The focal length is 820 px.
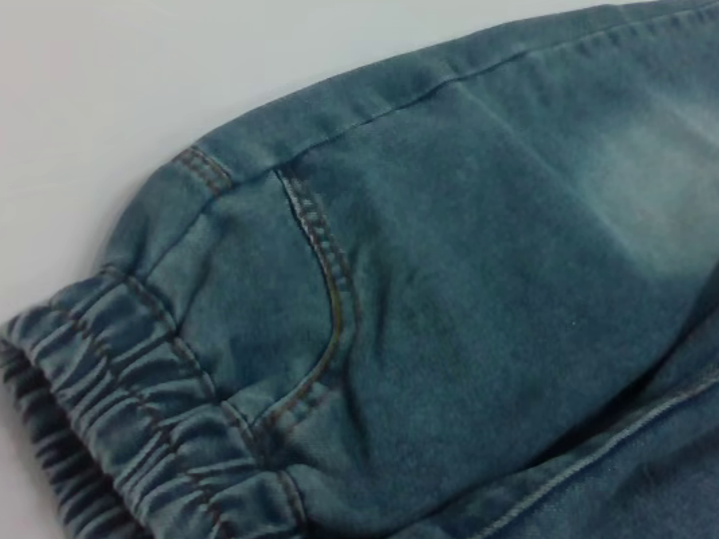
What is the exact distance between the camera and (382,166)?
0.364m

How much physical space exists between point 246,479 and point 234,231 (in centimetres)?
9.9

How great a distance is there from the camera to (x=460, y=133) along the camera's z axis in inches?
15.47

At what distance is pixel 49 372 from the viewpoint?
0.853ft

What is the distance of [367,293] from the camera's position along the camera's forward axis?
0.325m

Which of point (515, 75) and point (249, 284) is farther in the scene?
point (515, 75)

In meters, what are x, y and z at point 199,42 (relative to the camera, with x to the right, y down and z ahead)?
(-0.071, -0.101, 0.364)

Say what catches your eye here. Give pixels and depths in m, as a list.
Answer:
- ruffled waist [124, 424]: 0.260 m

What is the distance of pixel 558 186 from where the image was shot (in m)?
0.399

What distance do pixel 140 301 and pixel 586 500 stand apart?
0.574 ft

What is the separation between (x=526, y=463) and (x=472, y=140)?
15.8cm

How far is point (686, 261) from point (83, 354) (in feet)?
0.942

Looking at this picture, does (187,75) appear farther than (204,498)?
Yes

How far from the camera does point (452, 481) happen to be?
0.963 feet

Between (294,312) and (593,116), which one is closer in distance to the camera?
(294,312)

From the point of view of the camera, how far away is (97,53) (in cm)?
33.9

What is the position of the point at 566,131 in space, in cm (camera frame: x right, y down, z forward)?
(10.6, -7.1, 42.5)

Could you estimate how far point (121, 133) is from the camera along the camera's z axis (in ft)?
1.070
